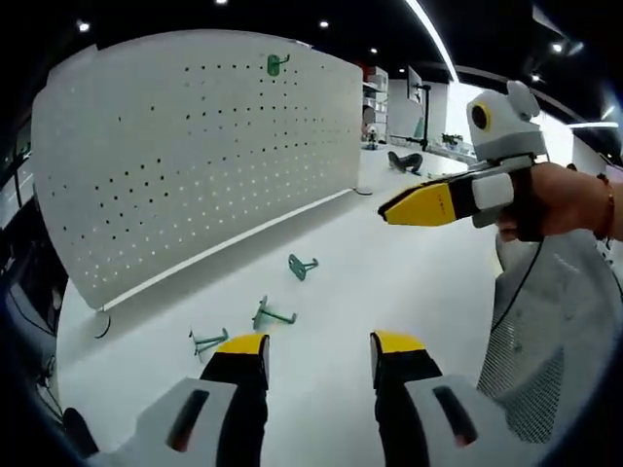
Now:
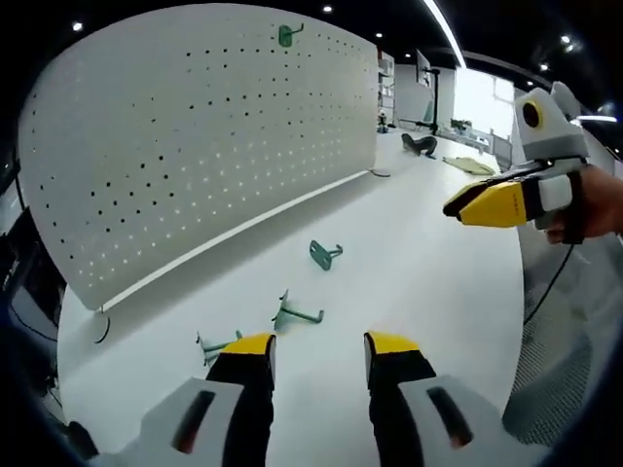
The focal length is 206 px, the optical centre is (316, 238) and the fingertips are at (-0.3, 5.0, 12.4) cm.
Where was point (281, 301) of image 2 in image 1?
[260, 304]
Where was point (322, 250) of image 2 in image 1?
[299, 263]
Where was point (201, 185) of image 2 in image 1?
[196, 203]
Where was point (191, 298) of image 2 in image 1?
[185, 301]
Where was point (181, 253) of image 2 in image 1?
[177, 262]
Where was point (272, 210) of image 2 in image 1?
[258, 227]
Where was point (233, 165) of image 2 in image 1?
[224, 187]
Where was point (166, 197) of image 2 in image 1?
[166, 212]
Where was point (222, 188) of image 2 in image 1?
[214, 206]
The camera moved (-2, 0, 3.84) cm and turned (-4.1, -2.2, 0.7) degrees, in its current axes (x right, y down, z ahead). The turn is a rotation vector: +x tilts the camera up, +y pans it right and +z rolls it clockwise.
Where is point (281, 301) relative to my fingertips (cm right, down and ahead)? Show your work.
Same point in image 1: (260, 304)
Lens distortion: too large to triangulate
Depth ~ 19.3 cm
Right of the camera ~ -3.4 cm
Down from the camera ~ 6.2 cm
Offset = (right, down, depth) - fingertips = (-3.4, 6.2, 19.3) - (-0.3, 5.0, 12.4) = (-3.1, 1.2, 6.9) cm
Would closing now pinch that exact spot? no
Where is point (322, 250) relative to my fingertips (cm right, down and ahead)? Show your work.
Same point in image 1: (299, 263)
Lens distortion: small
Corrected for the turn = (299, 263) rotated by (4.1, 2.2, -0.7) degrees = (307, 248)
Shift in x = 307 - 322 = -15 px
Pixels from centre = 307 - 316 = -9 px
Depth = (focal length * move right - pixels from centre * move ahead) / shift = (206 * (-2) - (-9) * 3.84) / (-15) = (-412 - (-34.56)) / (-15) = -377.44 / (-15) = 25.2 cm
Right of the camera = (x - centre x) * depth / focal length = (322 - 316) * 25.2 / 206 = 0.7 cm
Down from the camera = (y - centre y) * depth / focal length = (250 - 238) * 25.2 / 206 = 1.5 cm
Offset = (right, down, depth) - fingertips = (0.7, 1.5, 25.2) - (-0.3, 5.0, 12.4) = (1.0, -3.5, 12.8) cm
Would closing now pinch that exact spot? no
